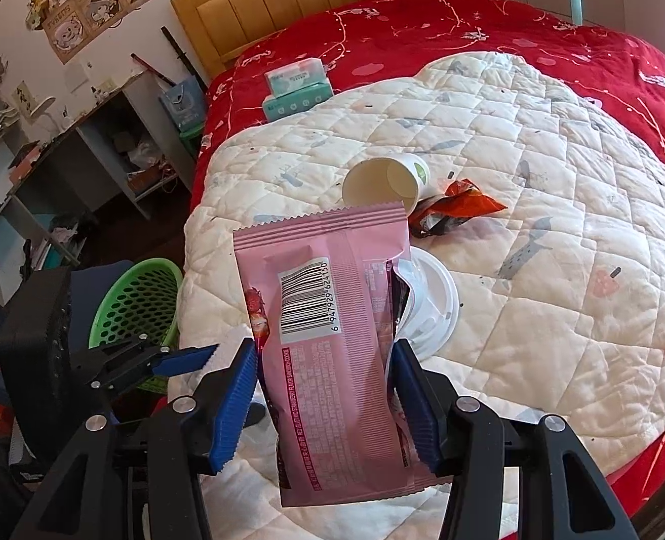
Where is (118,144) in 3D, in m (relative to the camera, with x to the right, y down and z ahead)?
(-1.219, -0.720, 1.368)

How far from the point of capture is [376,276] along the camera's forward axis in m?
0.116

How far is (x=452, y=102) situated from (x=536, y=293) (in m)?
0.397

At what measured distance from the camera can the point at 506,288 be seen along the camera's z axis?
221 millimetres

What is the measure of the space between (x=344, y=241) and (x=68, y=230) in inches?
97.29

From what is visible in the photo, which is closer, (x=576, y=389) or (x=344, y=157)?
(x=576, y=389)

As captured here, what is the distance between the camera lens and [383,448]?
0.097 meters

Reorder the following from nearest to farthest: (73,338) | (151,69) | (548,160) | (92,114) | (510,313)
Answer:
(510,313), (548,160), (73,338), (92,114), (151,69)

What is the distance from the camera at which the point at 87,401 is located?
13.8 cm

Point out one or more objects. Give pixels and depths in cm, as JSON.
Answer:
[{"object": "pink snack wrapper", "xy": [328, 328], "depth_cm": 10.7}]

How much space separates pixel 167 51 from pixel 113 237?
124.8 centimetres

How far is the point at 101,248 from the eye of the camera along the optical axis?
167.3 cm

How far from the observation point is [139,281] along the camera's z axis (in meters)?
0.565

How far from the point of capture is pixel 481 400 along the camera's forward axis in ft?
0.609

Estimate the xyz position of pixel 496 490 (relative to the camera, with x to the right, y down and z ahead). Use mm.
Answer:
(34, 45, 46)

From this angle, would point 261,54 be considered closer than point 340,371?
No

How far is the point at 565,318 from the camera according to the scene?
0.185 m

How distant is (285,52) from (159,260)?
107.9 centimetres
